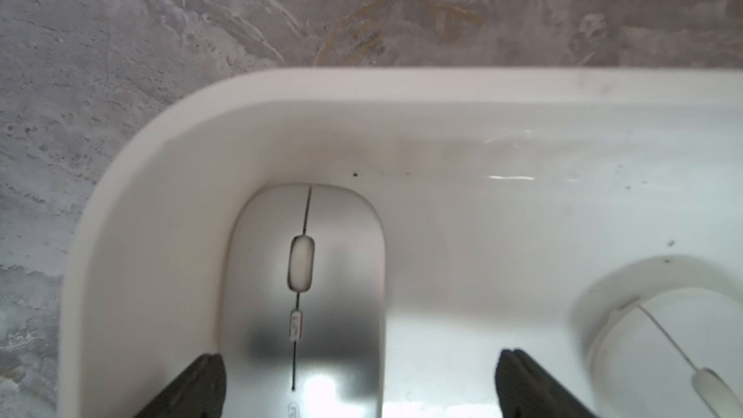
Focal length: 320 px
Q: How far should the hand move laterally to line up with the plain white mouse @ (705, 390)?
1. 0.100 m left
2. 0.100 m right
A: 2
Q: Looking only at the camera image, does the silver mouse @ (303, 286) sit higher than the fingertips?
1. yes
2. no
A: 1
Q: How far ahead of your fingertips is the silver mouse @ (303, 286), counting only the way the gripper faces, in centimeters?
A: 1.5 cm
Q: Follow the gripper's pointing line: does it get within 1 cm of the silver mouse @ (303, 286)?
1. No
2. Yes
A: 1
